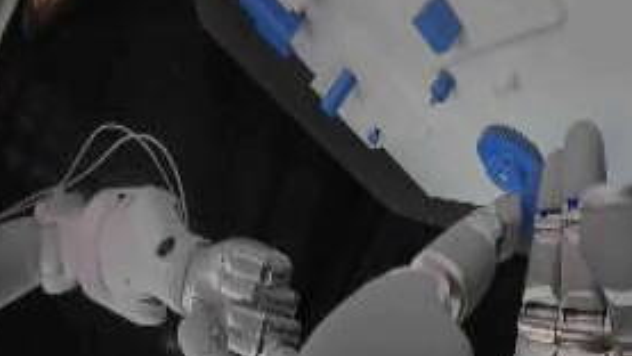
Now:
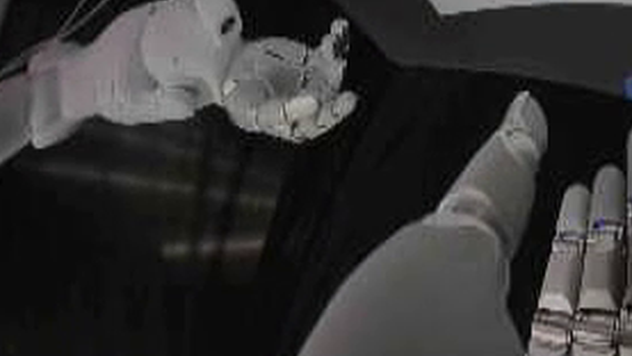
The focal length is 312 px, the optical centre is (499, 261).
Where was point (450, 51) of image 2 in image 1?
[441, 219]
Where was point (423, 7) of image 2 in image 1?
[410, 186]
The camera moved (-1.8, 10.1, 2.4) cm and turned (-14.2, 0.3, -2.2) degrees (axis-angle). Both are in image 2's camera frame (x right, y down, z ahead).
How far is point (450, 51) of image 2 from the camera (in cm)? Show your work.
Same point in image 1: (441, 219)
Lens distortion: too large to triangulate
Depth by eye ≈ 51.8 cm
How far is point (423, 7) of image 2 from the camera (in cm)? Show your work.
Same point in image 1: (410, 186)
Lens distortion: too large to triangulate
Depth by eye ≈ 42.9 cm
